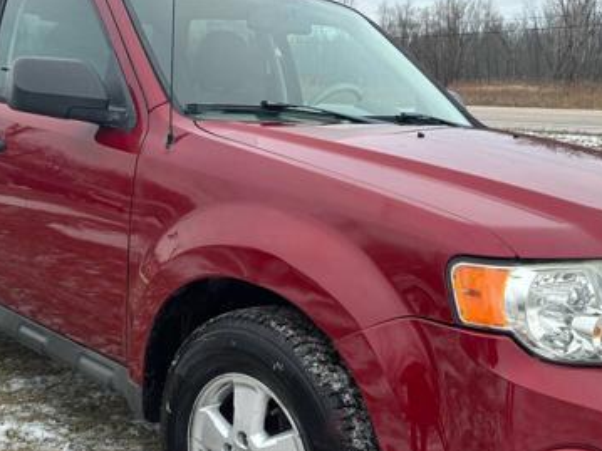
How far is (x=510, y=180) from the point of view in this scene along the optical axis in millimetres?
2074

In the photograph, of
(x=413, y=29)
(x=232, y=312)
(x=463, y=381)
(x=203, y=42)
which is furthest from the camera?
(x=413, y=29)

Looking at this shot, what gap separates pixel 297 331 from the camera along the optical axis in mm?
2058

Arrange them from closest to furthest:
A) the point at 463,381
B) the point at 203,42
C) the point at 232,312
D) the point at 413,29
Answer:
1. the point at 463,381
2. the point at 232,312
3. the point at 203,42
4. the point at 413,29

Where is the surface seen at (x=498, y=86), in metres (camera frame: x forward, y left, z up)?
(43.70, -10.54, 7.37)

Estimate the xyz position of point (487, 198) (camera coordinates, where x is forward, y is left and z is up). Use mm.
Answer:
(1936, -444, 63)

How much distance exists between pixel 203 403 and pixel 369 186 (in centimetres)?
82

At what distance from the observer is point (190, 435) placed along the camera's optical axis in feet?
7.69

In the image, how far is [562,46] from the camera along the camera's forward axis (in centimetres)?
4864

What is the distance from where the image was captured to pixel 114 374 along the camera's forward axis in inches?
108

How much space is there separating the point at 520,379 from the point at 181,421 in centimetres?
108

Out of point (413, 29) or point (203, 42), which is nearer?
point (203, 42)

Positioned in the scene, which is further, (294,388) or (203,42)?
(203,42)

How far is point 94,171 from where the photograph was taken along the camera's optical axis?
2.70 meters

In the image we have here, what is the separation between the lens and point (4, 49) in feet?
11.0

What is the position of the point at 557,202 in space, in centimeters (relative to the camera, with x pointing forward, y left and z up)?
(193, -61, 5)

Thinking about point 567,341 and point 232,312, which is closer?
point 567,341

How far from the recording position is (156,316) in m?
2.47

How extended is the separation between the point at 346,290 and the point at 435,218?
0.27 meters

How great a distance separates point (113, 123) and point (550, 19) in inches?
1992

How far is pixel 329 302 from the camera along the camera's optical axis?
192 centimetres

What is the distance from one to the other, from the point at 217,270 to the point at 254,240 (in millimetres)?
172

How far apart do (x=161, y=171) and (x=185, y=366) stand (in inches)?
23.3
